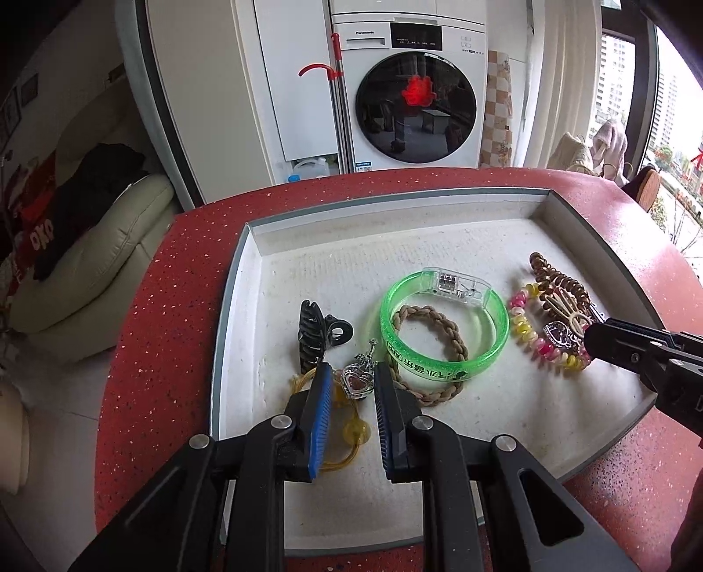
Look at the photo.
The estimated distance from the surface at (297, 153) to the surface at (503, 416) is 1152 mm.
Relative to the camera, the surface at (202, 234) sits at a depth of 267 mm.
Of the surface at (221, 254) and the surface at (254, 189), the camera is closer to the surface at (221, 254).
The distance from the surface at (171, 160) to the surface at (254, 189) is 319 mm.
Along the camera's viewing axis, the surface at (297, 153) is 995 mm out.
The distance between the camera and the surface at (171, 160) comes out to 646 mm.
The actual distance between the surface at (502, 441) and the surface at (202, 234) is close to 320 mm.
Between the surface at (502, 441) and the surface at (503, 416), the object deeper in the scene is the surface at (503, 416).
